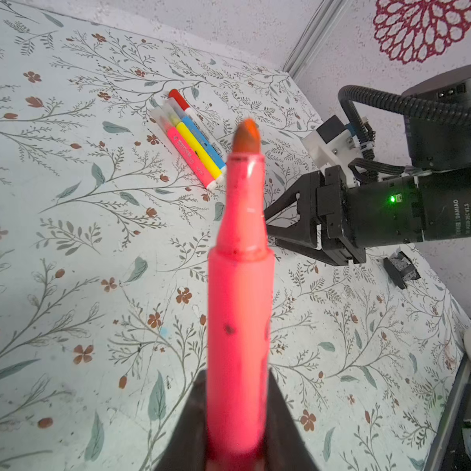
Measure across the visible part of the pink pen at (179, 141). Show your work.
Real size ≈ 13.6 cm
Edges: (153, 108), (213, 186)
Size in pixels = √((213 - 153)² + (186 - 108)²) = 98 px
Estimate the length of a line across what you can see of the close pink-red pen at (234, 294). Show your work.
Real size ≈ 1.4 cm
Edges: (208, 294), (272, 295)
Size in pixels = √((272 - 208)² + (295 - 294)²) = 64 px
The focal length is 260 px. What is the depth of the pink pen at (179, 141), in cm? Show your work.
Distance from the camera = focal length × real size / size in pixels = 260 × 13.6 / 98 = 36.1 cm
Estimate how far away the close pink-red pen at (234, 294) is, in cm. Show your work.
Distance from the camera = focal length × real size / size in pixels = 260 × 1.4 / 64 = 5.7 cm
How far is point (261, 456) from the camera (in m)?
0.061
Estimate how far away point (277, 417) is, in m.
0.069
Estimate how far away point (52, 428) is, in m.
0.174
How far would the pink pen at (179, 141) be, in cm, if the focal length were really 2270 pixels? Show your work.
Distance from the camera = focal length × real size / size in pixels = 2270 × 13.6 / 98 = 315.0 cm
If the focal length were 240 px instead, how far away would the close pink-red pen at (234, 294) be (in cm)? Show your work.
Distance from the camera = focal length × real size / size in pixels = 240 × 1.4 / 64 = 5.2 cm
